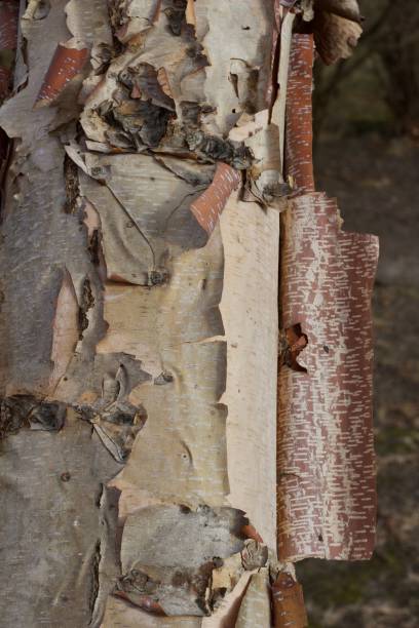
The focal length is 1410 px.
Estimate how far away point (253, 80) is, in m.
0.825
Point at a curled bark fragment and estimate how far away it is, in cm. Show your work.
Position in the image: (328, 387)
Edge pixels: (325, 196), (328, 556)
Apparent size = √((328 - 325)² + (556 - 196)²) = 360 px
Actual size ≈ 22.0 cm
Depth = focal length × actual size / apparent size = 1410 × 22.0 / 360 = 86.2 cm
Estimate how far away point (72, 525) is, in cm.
74.6
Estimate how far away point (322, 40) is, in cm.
95.9
